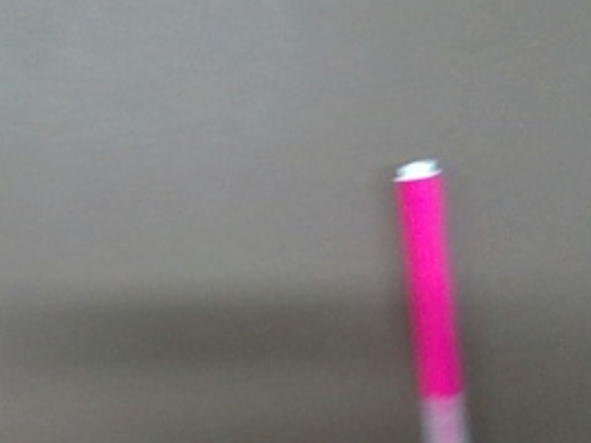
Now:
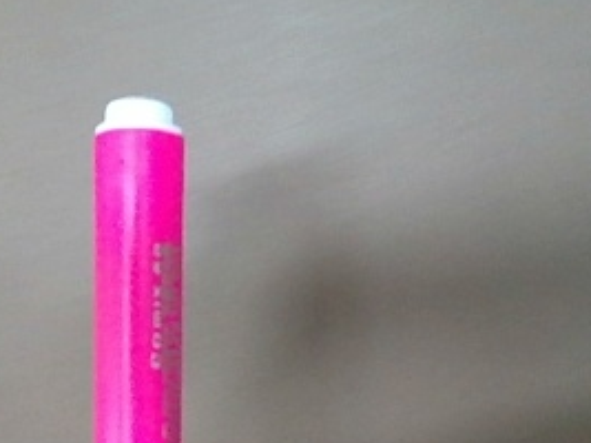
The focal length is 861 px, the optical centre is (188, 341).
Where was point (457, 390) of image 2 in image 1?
[314, 290]
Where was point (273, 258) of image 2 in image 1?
[227, 177]
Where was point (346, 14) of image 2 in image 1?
[314, 40]
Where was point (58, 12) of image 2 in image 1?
out of view
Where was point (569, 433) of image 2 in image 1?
[371, 332]
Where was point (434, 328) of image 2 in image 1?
[312, 248]
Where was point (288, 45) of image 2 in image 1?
[275, 47]
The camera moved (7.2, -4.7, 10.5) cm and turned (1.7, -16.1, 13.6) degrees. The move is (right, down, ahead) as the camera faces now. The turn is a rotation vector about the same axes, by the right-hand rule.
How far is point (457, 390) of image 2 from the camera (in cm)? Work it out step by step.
Same point in image 1: (314, 290)
Lens distortion: small
Corrected for the turn = (314, 290) rotated by (-1.7, 16.1, -13.6) degrees = (562, 252)
Disparity in y = 252 - 390 = -138 px
Pixels from centre = 252 - 341 = -89 px
Depth = (focal length * move down - pixels from centre * move ahead) / disparity = (861 * (-4.7) - (-89) * 10.5) / (-138) = (-4046.7 - (-934.5)) / (-138) = -3112.2 / (-138) = 22.6 cm
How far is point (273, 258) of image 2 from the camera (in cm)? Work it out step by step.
Same point in image 1: (227, 177)
Lens distortion: small
Corrected for the turn = (227, 177) rotated by (-1.7, 16.1, -13.6) degrees = (436, 162)
Disparity in x = 436 - 273 = 163 px
Pixels from centre = 436 - 188 = 248 px
Depth = (focal length * move right - pixels from centre * move ahead) / disparity = (861 * 7.2 - 248 * 10.5) / 163 = (6199.2 - 2604) / 163 = 3595.2 / 163 = 22.1 cm
